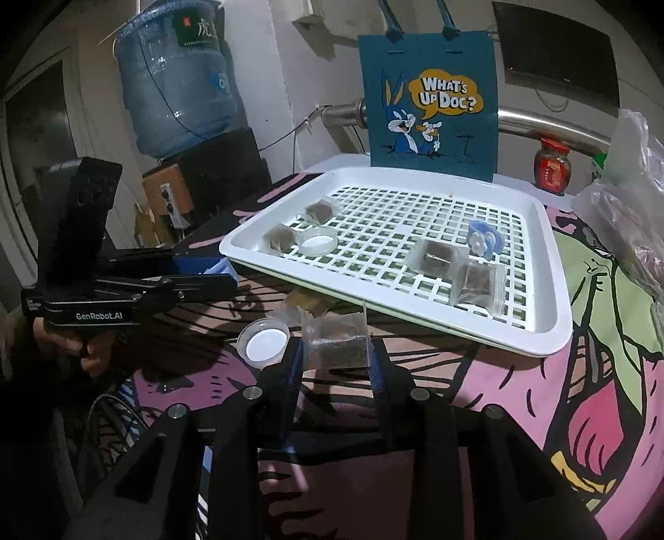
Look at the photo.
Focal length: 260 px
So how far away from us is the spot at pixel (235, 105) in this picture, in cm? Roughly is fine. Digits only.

46

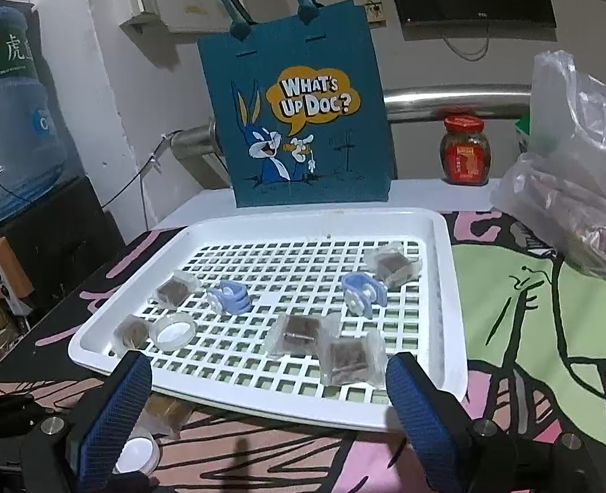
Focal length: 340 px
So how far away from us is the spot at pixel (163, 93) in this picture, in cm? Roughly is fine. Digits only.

62

